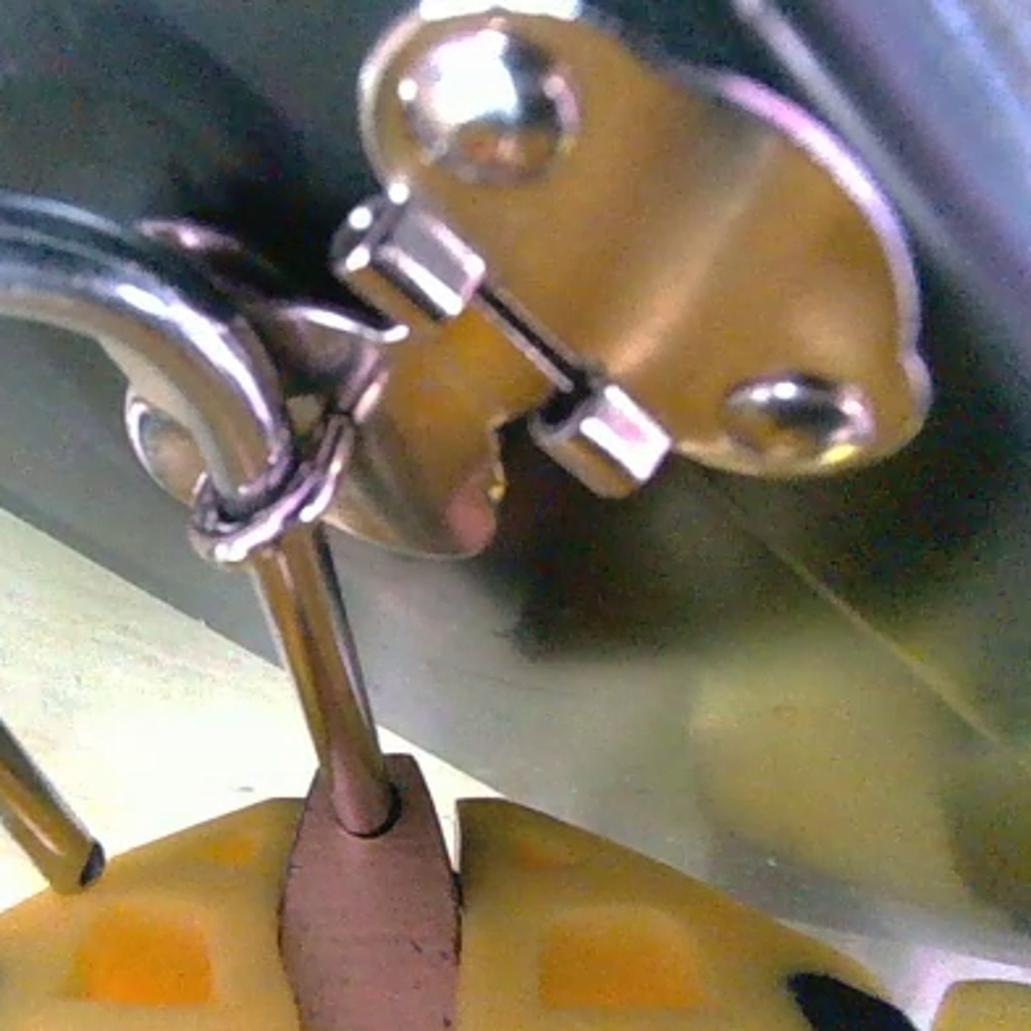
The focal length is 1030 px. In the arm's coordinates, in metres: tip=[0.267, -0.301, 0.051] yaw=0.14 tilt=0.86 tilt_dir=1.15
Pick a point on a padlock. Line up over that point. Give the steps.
Padlock: pixel (373, 953)
Spot straight below the gripper: (219, 766)
Error right in the picture ~ -0.016 m, ignoring height (the point only appears right of the landing spot because of the viewpoint)
Error up in the picture ~ -0.006 m
Picture right, in the arm's axes = (cos(yaw), sin(yaw)) = (cos(0.14), sin(0.14)) = (0.990, 0.140)
Picture up, in the arm's axes = (-sin(yaw), cos(yaw)) = (-0.140, 0.990)
Move = error right * picture right + error up * picture up = -0.016 * (0.990, 0.140) + (-0.006) * (-0.140, 0.990) = (-0.015, -0.008) m
Target = tip + move = (0.267, -0.301) + (-0.015, -0.008) = (0.252, -0.309) m
Length of the move = sqrt((-0.015)**2 + (-0.008)**2) = 0.017 m
Lined up to begin with (within 0.02 m)? 0.017 < 0.02, so yes
